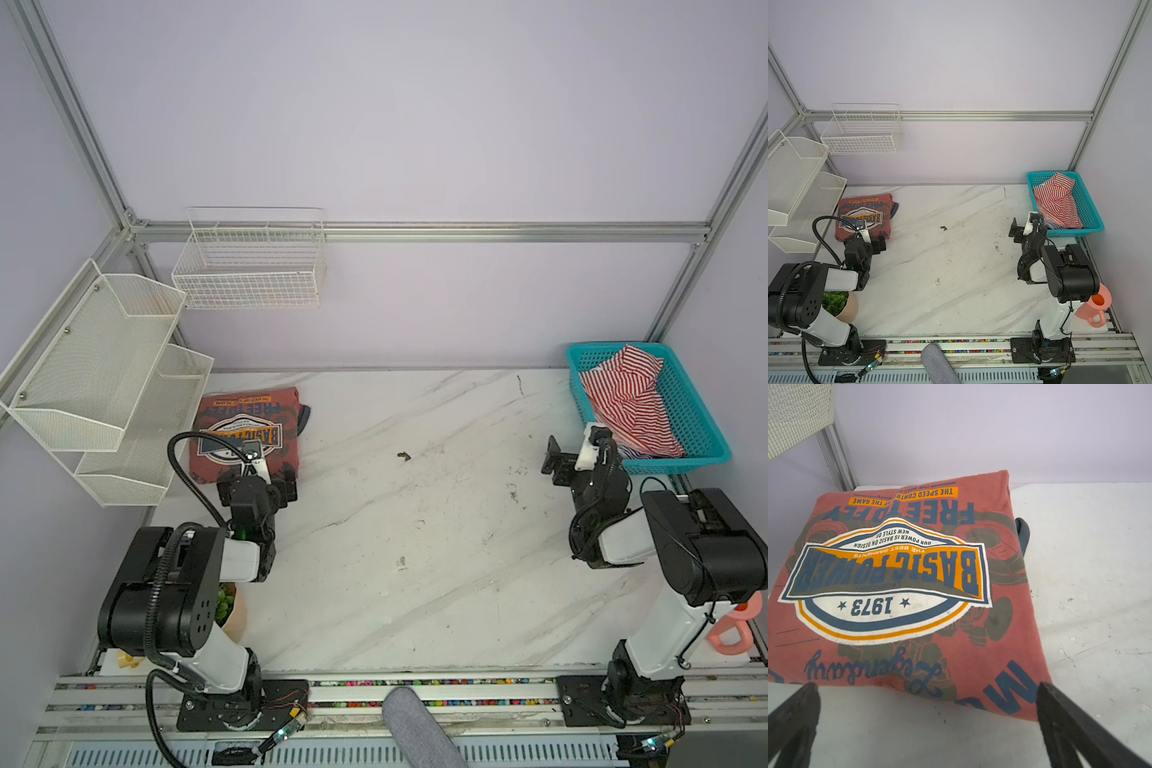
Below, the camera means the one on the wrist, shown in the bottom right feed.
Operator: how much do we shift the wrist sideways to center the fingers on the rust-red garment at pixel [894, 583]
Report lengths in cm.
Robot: 2.7 cm left
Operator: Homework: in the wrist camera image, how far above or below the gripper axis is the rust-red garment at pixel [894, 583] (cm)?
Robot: 0.3 cm up
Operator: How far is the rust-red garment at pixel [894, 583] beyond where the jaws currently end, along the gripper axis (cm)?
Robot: 8.9 cm
